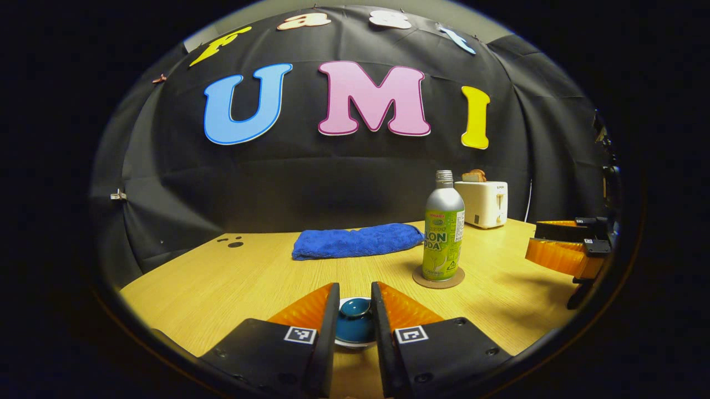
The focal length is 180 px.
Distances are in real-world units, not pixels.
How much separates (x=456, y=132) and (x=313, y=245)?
663 millimetres

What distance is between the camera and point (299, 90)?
1.527 feet

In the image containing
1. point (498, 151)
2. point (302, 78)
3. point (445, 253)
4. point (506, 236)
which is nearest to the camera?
point (445, 253)

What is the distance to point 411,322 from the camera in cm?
7.7

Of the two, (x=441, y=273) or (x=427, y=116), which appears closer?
(x=441, y=273)

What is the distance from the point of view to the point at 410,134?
0.55m

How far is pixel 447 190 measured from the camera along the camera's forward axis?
0.22m

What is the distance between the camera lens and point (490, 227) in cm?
48.0

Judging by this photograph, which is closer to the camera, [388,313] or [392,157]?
[388,313]

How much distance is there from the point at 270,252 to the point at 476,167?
0.81 metres

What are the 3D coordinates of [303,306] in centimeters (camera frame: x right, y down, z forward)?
(-3.6, 7.7, 9.7)

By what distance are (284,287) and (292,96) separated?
24.21 inches

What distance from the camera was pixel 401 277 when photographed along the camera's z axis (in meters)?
0.29

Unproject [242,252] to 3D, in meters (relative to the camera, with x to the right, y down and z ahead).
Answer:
(-0.336, 0.159, 0.420)

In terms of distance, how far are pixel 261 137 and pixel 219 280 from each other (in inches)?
19.21

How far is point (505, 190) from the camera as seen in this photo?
46.7cm

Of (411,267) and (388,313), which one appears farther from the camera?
(411,267)

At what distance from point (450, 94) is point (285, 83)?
0.64m

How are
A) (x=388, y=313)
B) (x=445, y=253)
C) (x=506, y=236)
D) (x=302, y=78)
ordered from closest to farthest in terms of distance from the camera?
(x=388, y=313) < (x=445, y=253) < (x=506, y=236) < (x=302, y=78)

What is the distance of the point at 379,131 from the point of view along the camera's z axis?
539 mm

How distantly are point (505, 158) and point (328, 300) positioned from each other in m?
0.91

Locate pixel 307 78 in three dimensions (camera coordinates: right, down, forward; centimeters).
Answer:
(-18.0, -50.0, 45.7)

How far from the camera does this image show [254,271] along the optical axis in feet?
1.00
